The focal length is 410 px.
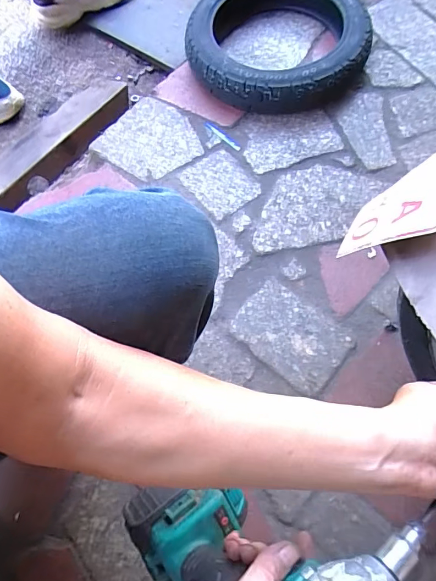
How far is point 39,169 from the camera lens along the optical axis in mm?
811

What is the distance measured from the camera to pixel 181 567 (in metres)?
0.366

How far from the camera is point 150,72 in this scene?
0.910m

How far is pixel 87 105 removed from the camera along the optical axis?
2.831 ft

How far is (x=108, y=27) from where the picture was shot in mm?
965

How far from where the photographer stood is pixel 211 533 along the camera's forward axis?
38.5 centimetres

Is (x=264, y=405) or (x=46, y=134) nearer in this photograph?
(x=264, y=405)

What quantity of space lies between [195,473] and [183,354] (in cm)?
9.1

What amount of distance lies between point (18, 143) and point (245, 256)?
0.578 meters

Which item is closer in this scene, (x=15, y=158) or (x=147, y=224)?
(x=147, y=224)

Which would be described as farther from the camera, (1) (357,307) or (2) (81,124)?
(2) (81,124)

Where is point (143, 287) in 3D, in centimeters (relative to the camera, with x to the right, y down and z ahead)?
(-5.1, -0.3, 28.3)

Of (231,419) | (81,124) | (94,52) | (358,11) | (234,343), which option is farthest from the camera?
(94,52)

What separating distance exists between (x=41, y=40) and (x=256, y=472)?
3.617 ft

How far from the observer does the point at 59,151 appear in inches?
32.31

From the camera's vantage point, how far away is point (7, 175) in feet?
2.740

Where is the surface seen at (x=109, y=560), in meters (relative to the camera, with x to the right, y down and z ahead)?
(-0.138, 0.341, 0.536)

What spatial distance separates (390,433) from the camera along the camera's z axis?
0.290m

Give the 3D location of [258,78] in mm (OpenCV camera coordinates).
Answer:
(70, -373, 708)

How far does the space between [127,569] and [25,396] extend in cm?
41.5

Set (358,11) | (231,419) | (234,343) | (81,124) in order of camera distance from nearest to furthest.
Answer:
(231,419) < (234,343) < (358,11) < (81,124)

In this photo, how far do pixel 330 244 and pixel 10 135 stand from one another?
71.8cm

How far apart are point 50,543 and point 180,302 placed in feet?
1.456
